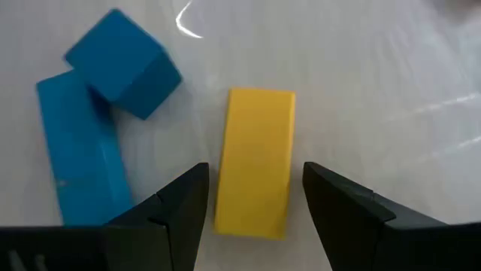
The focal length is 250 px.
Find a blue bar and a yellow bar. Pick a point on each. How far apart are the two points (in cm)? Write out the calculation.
Blue bar: pixel (80, 157), depth ≈ 9.5 cm
Yellow bar: pixel (258, 120), depth ≈ 10.6 cm
Gap in the image plane ≈ 7.2 cm
Depth gap = 10.6 - 9.5 = 1.1 cm
Total distance = √(gap in the image plane² + depth gap²) = √(7.2² + 1.1²) = 7.3 cm
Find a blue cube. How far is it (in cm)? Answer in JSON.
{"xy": [125, 64], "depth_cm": 9.1}
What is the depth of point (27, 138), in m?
0.12
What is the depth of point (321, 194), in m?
0.09
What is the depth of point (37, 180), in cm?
11.2
